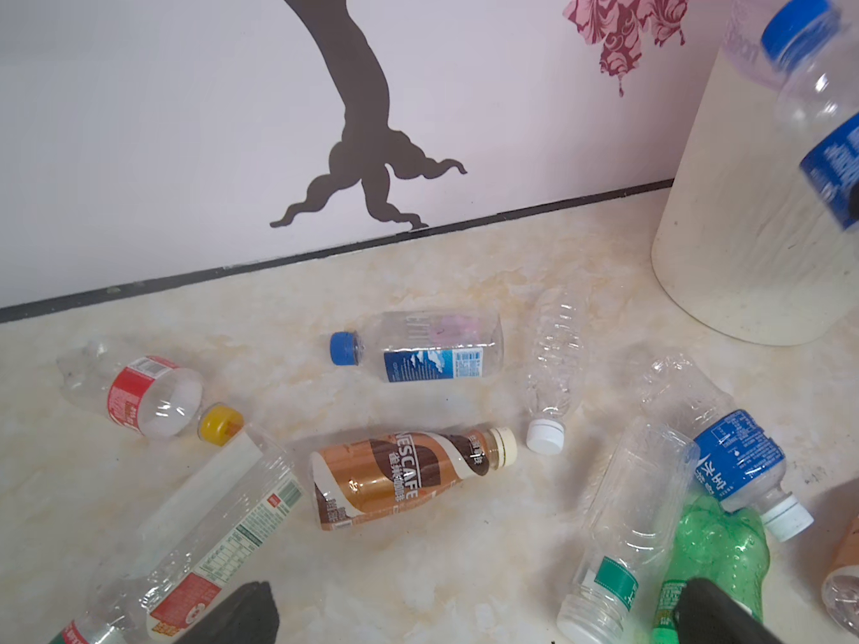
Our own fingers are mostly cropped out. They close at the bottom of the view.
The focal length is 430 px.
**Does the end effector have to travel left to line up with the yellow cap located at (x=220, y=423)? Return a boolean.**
True

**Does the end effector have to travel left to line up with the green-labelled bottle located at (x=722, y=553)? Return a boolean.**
False

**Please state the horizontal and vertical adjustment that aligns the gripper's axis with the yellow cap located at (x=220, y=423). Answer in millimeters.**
Left by 202 mm, down by 106 mm.

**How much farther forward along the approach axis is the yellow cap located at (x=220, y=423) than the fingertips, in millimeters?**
Around 227 mm.

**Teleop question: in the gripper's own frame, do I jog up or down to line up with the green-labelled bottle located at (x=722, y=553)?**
Down.

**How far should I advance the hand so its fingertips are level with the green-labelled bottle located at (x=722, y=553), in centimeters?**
Around 14.7 cm.

